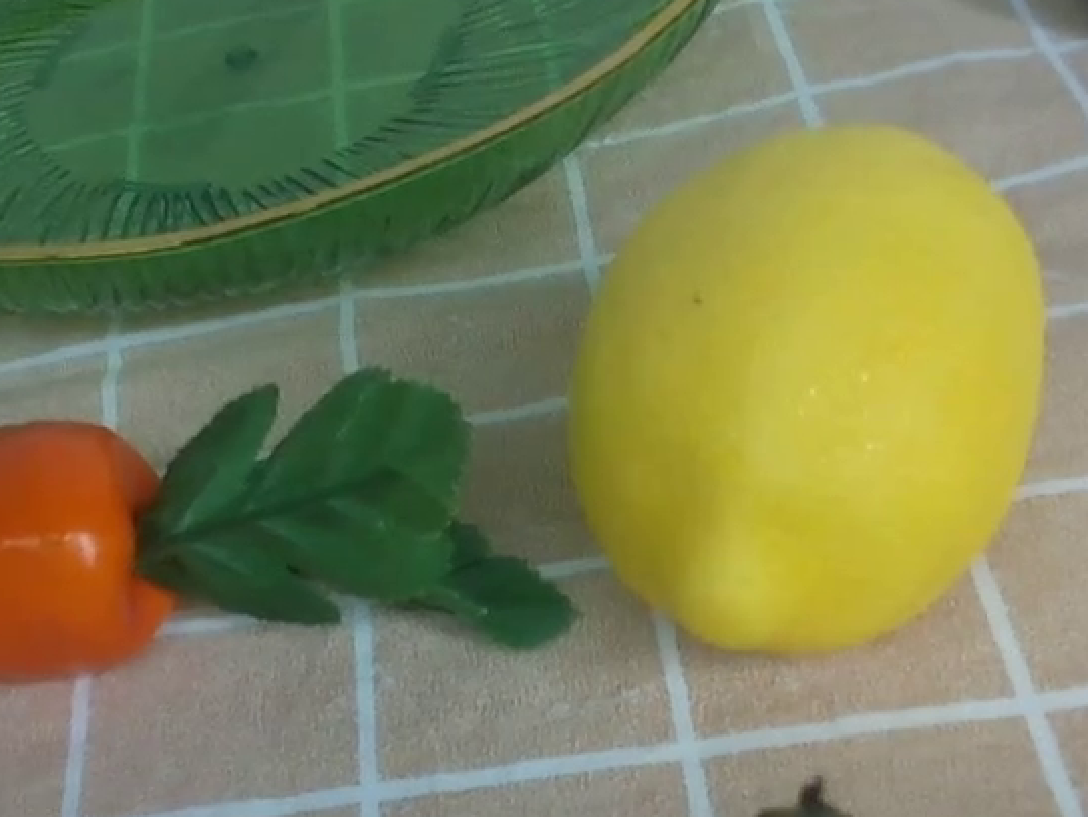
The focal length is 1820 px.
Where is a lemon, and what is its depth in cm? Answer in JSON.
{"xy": [803, 381], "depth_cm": 23.6}
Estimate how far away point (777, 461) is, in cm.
23.7
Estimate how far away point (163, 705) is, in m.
0.302
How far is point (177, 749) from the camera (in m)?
0.295
